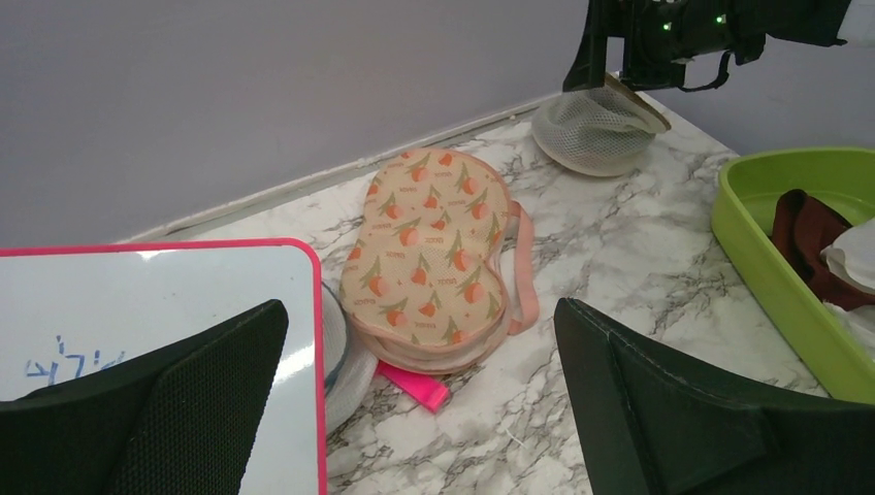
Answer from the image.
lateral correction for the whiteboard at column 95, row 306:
left by 0.240 m
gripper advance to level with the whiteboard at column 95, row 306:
0.094 m
